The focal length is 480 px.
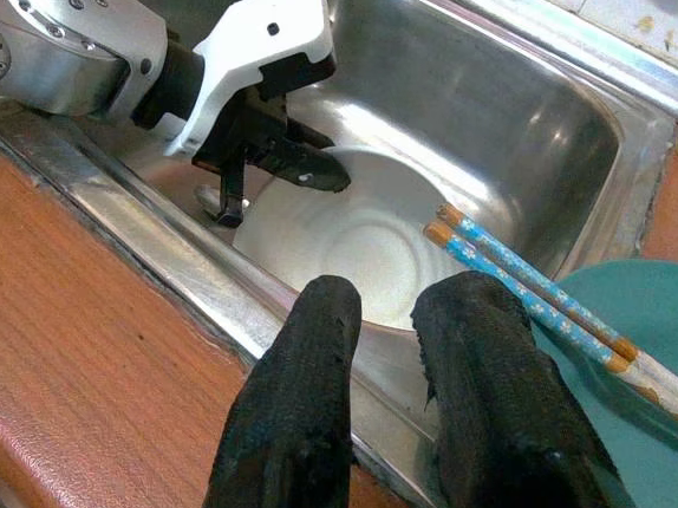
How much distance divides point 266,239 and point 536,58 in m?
0.307

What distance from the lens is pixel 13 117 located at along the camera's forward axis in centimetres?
20.8

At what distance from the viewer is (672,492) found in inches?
6.17

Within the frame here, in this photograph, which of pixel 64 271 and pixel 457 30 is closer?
pixel 64 271

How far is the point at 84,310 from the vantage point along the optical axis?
159mm

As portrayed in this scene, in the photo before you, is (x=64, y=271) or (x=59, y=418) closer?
(x=59, y=418)

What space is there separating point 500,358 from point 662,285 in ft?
0.577

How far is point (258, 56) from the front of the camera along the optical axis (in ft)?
0.701

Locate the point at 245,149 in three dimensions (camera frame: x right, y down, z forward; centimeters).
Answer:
(-5.2, -5.8, 26.5)

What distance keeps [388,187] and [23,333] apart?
0.229 metres

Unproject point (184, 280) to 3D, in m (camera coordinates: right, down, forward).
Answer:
(-0.056, 0.010, 0.173)

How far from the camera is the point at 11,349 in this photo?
14.5cm

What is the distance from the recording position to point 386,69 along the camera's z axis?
1.660 ft

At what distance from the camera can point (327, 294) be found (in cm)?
9.4

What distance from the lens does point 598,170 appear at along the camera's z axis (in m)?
0.346

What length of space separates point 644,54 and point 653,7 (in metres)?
0.041

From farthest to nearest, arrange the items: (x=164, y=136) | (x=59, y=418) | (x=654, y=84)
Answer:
(x=654, y=84) > (x=164, y=136) > (x=59, y=418)

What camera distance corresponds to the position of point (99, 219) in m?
0.183

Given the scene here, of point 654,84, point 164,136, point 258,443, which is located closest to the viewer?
point 258,443

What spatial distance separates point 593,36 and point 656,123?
118mm

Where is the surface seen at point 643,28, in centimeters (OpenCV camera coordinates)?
(28.9, -21.4, 43.8)

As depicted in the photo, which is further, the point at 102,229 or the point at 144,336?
the point at 102,229

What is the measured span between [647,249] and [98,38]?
305mm
